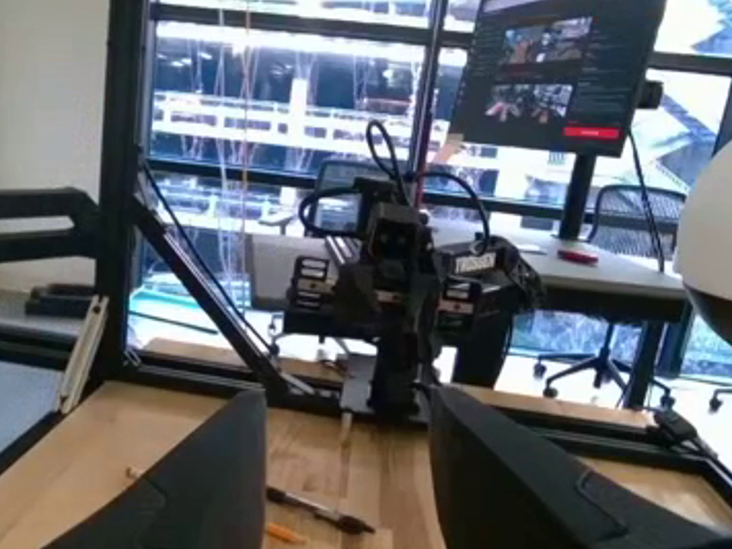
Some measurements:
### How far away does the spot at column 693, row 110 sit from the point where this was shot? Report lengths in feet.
11.2

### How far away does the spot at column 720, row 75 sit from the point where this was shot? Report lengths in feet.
11.1

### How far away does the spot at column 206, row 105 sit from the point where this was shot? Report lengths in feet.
10.9

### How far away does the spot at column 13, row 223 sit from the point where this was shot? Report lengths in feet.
2.4

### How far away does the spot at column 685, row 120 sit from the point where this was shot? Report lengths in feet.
11.2

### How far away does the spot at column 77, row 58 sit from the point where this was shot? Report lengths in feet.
9.3

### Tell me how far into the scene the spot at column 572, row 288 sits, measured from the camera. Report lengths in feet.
3.8

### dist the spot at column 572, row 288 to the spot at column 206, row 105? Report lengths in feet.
8.5

